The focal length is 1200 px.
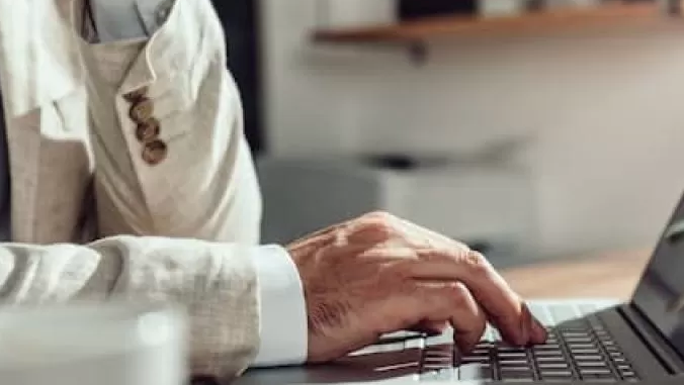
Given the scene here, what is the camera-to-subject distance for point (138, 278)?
592mm

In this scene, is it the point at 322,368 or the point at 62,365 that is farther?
the point at 322,368

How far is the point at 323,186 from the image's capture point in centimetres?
201

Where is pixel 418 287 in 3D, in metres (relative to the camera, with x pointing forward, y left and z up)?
(0.67, -0.04, -0.05)

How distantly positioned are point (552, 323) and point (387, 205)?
3.52 ft

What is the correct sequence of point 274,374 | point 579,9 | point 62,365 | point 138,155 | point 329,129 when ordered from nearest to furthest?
point 62,365, point 274,374, point 138,155, point 579,9, point 329,129

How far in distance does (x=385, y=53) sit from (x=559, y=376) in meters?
1.92

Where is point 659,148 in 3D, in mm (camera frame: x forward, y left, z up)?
(2091, -547, 76)

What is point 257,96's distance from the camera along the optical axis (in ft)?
7.49

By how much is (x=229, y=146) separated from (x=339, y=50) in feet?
5.01

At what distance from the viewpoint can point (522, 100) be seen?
7.48ft

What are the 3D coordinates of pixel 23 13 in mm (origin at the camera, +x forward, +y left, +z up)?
(980, 262, 147)

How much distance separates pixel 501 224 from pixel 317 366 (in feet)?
4.81

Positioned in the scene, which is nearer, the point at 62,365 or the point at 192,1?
the point at 62,365

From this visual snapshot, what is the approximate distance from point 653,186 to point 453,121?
455mm

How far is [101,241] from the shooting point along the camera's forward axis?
0.63m

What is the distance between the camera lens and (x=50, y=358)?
0.29 meters

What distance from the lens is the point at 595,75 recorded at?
218cm

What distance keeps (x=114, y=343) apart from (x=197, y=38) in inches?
25.1

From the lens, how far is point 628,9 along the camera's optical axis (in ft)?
6.43

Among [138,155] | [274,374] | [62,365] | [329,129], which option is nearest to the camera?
[62,365]

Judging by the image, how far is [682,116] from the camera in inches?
81.5

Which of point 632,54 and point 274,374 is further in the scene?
point 632,54
